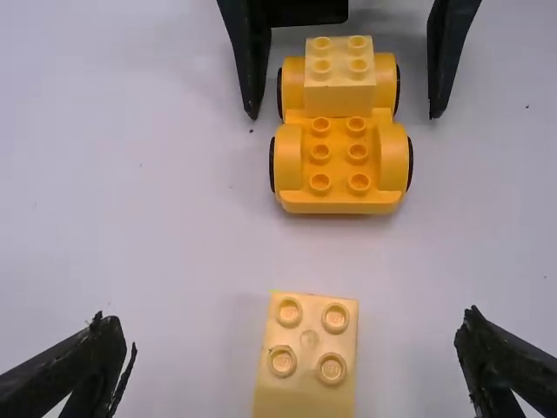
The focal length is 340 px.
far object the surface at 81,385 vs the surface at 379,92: The surface at 379,92.
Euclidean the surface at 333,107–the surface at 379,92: 2.5 cm.
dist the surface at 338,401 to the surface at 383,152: 9.3 cm.
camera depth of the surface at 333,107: 15.8 cm.
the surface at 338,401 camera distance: 10.7 cm.
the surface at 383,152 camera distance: 13.9 cm.
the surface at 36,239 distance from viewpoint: 16.8 cm.
